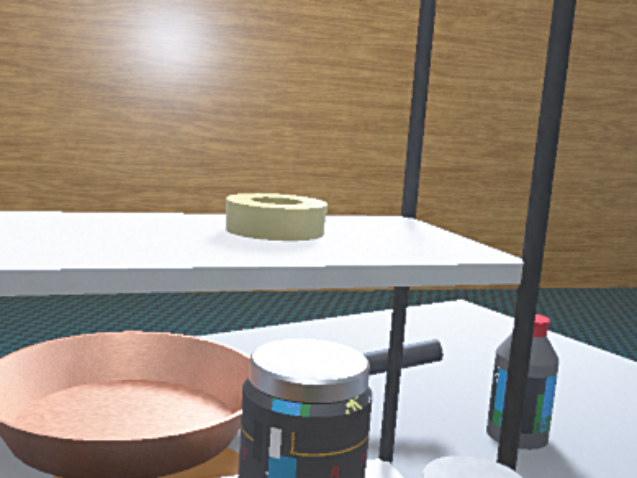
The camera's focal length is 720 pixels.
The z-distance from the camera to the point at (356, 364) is 0.434 metres.
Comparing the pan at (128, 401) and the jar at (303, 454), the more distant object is the pan.
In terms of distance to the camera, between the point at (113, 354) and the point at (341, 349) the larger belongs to the point at (113, 354).
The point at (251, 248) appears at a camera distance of 0.388 metres.
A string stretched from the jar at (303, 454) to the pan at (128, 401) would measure 0.309 metres.
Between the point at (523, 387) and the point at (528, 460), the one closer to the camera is the point at (523, 387).
